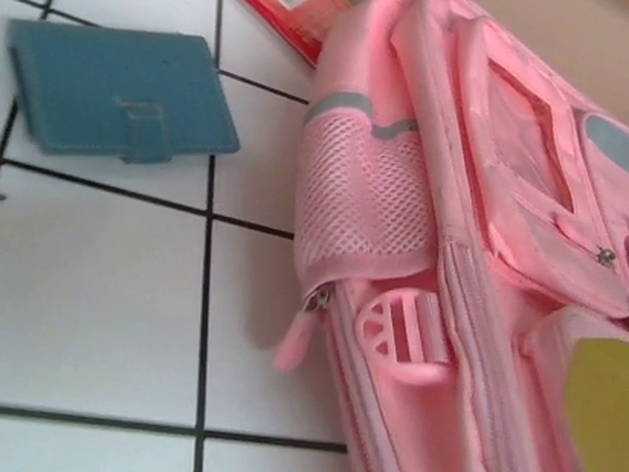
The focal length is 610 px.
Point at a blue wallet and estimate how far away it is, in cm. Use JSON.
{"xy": [124, 90], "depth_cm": 29.0}
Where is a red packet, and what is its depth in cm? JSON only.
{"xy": [296, 3], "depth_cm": 41.9}
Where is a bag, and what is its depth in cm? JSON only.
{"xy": [498, 190], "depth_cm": 26.9}
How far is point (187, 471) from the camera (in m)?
0.225
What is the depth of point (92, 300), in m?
0.244
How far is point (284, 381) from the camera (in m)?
0.266
